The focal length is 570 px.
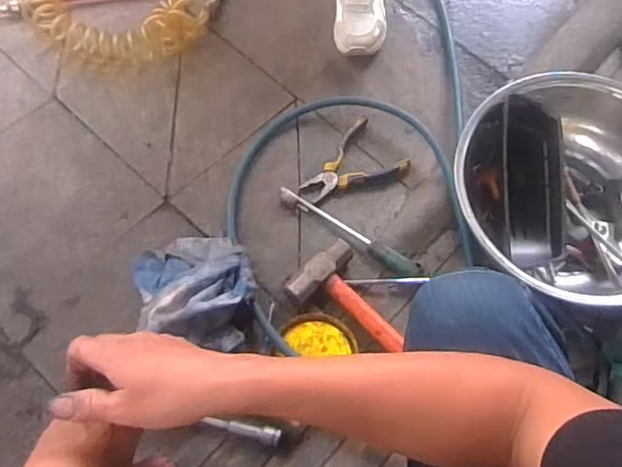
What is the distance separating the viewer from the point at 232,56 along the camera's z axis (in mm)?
1068

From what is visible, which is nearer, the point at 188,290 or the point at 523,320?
the point at 523,320

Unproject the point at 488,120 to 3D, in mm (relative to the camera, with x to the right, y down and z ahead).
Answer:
(294, -187, 927)

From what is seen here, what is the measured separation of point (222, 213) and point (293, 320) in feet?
0.702

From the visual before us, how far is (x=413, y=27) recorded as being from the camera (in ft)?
3.583

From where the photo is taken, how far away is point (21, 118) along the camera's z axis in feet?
3.264

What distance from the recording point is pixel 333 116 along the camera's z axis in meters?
1.017

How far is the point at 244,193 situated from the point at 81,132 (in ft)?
0.980

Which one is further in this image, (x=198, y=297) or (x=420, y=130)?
(x=420, y=130)

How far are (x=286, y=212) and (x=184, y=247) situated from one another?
17.3cm

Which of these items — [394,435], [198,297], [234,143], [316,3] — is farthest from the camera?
[316,3]

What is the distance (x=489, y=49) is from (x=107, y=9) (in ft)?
2.411

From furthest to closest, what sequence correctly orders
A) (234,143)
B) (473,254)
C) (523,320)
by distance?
(234,143) > (473,254) > (523,320)

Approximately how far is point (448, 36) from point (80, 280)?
76.1 cm

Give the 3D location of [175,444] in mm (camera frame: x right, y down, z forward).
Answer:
(-176, 275, 758)

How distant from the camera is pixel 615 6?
1047mm

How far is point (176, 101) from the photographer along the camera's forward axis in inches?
40.39

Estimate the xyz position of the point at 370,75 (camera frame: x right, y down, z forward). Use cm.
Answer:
(11.0, -29.4, 105.2)

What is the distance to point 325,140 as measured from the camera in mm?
999

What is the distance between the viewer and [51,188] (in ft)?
3.068

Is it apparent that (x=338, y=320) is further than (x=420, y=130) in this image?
No

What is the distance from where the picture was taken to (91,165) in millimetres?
962

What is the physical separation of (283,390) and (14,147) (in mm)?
769
